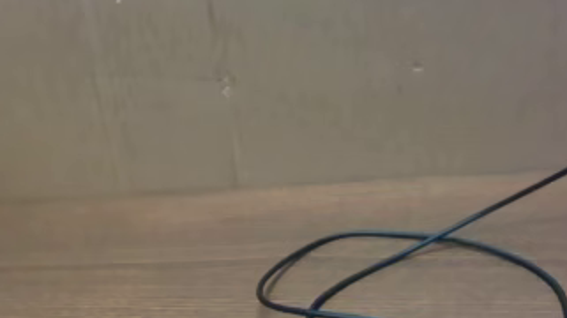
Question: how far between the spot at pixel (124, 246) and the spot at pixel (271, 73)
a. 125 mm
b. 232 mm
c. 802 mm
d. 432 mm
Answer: b.

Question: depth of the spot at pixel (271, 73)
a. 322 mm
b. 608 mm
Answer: b.

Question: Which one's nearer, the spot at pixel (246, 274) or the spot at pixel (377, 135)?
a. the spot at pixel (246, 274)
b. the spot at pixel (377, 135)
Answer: a.

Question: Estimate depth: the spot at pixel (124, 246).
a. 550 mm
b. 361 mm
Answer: a.

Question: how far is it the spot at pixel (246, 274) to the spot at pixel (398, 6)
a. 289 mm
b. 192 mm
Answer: a.

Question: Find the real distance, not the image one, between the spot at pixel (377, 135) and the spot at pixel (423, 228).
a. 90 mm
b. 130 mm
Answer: b.

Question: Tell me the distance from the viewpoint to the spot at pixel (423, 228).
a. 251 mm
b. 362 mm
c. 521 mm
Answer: c.

